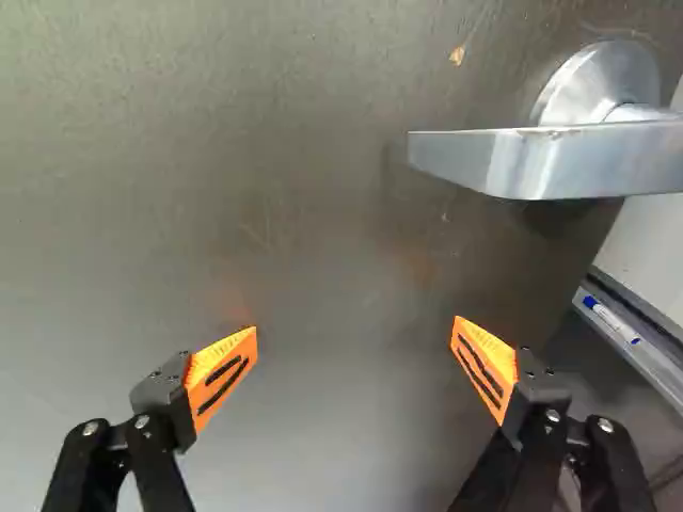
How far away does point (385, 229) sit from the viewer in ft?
0.754

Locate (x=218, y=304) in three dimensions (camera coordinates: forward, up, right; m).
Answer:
(0.249, -0.038, -0.131)

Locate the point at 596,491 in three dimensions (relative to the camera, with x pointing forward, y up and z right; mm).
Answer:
(87, -82, 89)

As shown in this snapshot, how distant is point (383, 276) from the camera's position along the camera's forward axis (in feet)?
0.810

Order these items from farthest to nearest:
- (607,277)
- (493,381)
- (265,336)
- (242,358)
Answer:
(607,277)
(265,336)
(242,358)
(493,381)

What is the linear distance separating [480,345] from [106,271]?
0.302m

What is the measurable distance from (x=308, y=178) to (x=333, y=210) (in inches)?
1.30

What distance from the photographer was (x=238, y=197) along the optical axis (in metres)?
0.207

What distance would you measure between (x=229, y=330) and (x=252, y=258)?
0.289ft

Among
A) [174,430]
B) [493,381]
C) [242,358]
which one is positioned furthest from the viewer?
[242,358]

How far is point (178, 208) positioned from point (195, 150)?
0.161 feet

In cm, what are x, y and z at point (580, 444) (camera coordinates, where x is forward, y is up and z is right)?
(9.8, -7.1, 9.2)

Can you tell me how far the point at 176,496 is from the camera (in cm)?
7.6

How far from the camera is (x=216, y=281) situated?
237mm

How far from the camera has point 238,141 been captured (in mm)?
187

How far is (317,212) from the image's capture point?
22.0cm

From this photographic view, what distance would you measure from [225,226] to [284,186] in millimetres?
62

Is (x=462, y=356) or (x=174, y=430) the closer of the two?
(x=174, y=430)

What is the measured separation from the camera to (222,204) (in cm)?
20.8

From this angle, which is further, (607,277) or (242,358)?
(607,277)

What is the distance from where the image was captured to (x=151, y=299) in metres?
0.238

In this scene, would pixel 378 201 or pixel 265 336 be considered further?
pixel 265 336

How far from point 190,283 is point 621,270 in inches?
28.31
